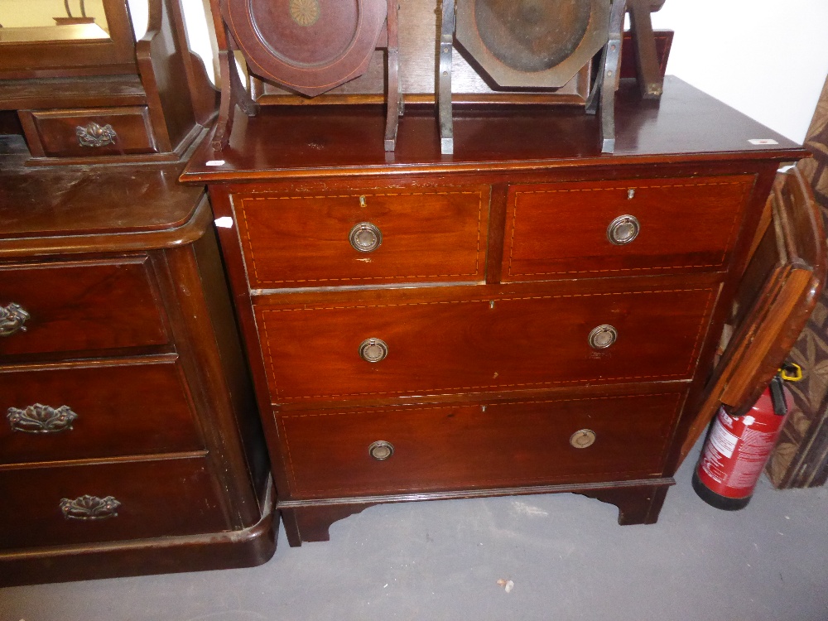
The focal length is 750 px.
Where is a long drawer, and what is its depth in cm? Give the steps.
Pixel: (480, 343)
Endpoints: (265, 353), (705, 329)
Size in pixels = √((705 − 265)² + (353 − 329)²) = 441 px
Real size ≈ 90.2 cm
Depth = focal length × real size ÷ size in pixels = 750 × 90.2 ÷ 441 = 153.4 cm
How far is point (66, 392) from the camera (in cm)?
148.0
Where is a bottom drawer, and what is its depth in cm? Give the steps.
Pixel: (478, 445)
Endpoints: (286, 455), (671, 429)
Size in pixels = √((671 − 286)² + (455 − 429)²) = 386 px
Real size ≈ 86.8 cm
Depth = focal length × real size ÷ size in pixels = 750 × 86.8 ÷ 386 = 168.7 cm
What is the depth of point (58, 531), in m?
1.674
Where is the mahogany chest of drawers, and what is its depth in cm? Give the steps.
Pixel: (485, 298)
Endpoints: (247, 333), (743, 253)
Size in pixels = √((743 − 247)² + (333 − 253)²) = 502 px
Real size ≈ 99.7 cm
Depth = focal length × real size ÷ size in pixels = 750 × 99.7 ÷ 502 = 149.0 cm
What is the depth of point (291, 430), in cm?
163.2
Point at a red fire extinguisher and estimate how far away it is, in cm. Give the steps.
Pixel: (743, 447)
Endpoints: (708, 503), (794, 364)
Size in pixels = √((794 − 708)² + (503 − 364)²) = 163 px
Real size ≈ 39.7 cm
Depth = focal length × real size ÷ size in pixels = 750 × 39.7 ÷ 163 = 182.7 cm
